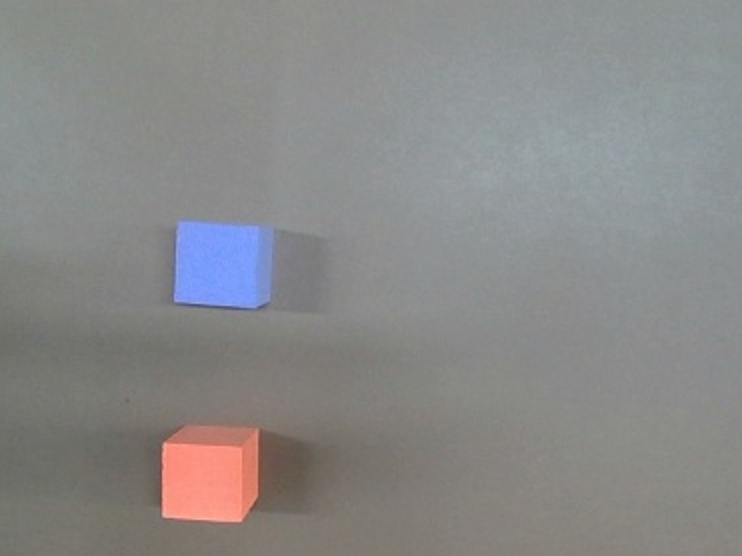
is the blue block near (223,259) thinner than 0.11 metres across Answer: Yes
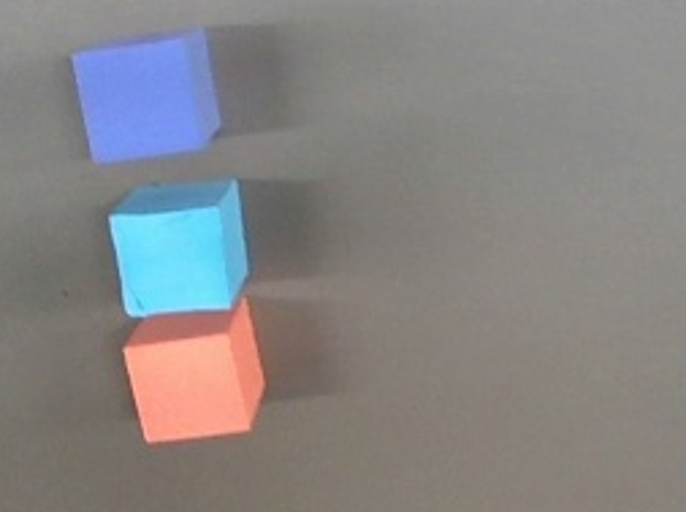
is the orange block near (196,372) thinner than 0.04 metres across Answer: No
